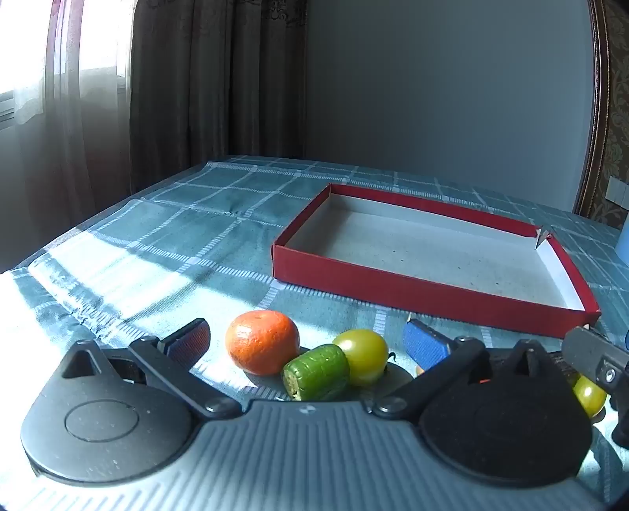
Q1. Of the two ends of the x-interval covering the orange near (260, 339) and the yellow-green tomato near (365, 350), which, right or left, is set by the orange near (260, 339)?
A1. left

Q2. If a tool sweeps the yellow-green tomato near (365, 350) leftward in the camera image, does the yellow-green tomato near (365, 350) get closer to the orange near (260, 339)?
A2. yes

